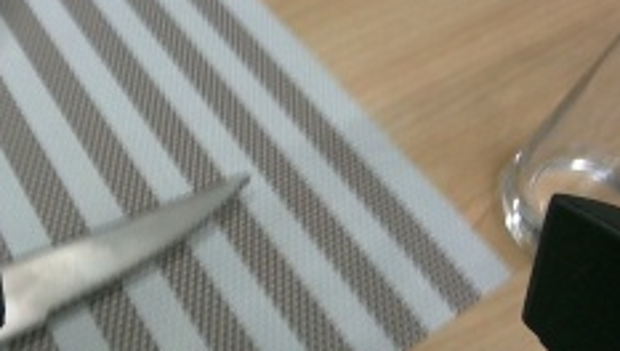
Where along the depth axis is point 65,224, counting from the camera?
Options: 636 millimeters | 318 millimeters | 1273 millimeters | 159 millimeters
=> 159 millimeters
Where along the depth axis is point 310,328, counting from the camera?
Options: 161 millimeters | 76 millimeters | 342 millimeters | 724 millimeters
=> 161 millimeters
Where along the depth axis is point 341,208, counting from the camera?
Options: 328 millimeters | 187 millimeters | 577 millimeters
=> 187 millimeters
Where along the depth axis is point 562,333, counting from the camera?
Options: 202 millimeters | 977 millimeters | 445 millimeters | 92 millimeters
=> 92 millimeters
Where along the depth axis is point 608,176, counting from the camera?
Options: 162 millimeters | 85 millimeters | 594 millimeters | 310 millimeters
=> 162 millimeters
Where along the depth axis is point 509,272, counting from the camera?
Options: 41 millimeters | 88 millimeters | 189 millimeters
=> 189 millimeters
